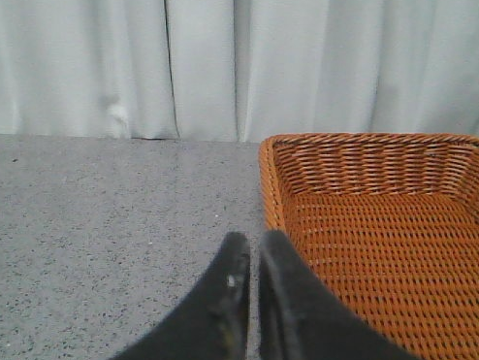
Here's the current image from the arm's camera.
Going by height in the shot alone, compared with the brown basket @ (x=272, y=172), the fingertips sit lower.
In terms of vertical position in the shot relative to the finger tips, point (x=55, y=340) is further down.
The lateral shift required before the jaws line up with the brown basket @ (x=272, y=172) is 2.1 centimeters to the right.
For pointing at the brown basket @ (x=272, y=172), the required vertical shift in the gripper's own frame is down.
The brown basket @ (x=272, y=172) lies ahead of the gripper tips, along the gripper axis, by 28.2 centimeters.
